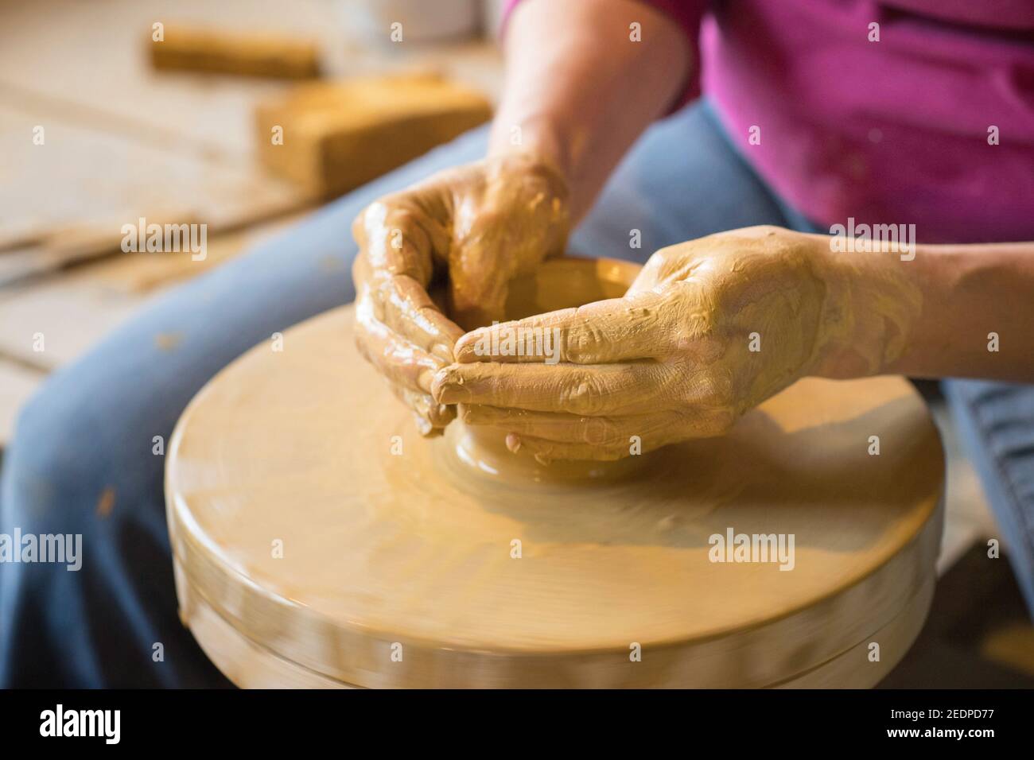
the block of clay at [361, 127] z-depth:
103.0cm
